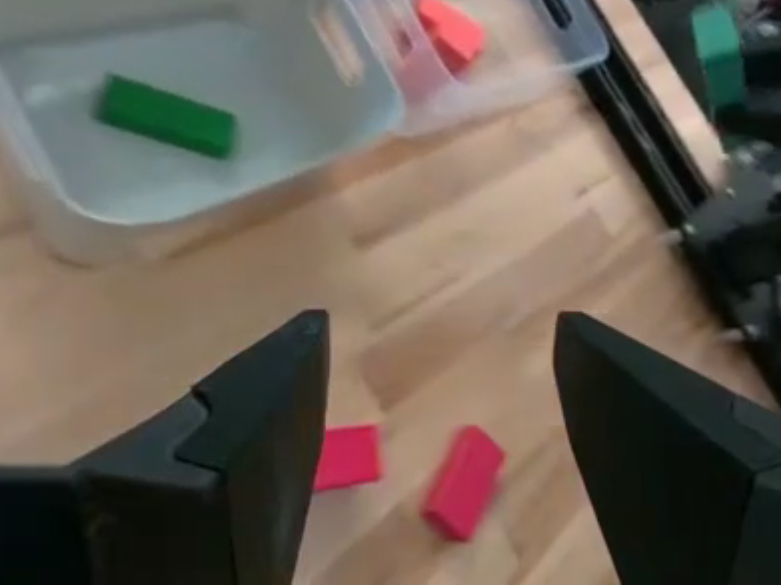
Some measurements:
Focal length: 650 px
Query: To push the red block @ column 462, row 492 away from the green block @ column 156, row 114, should I put my hand on the right or left side of the red block @ column 462, row 492, as seen from the camera?
Options: left | right
Result: left
Query: If the gripper must move toward the green block @ column 156, row 114, should it shift left or right in this view?
Options: left | right
Result: left
Query: If you cropped rows off the bottom of the photo one at a time, which of the red block @ column 462, row 492 or the green block @ column 156, row 114 would disappear first?
Options: the red block | the green block
Result: the red block
Query: If someone viewed this photo upside down, would the red block @ column 462, row 492 look higher than the green block @ column 156, row 114 to them?
Options: yes | no
Result: yes
Query: To move the white bin @ column 186, row 8 off the picture by the shortest route, should it be slid right or left?
Options: right | left
Result: left
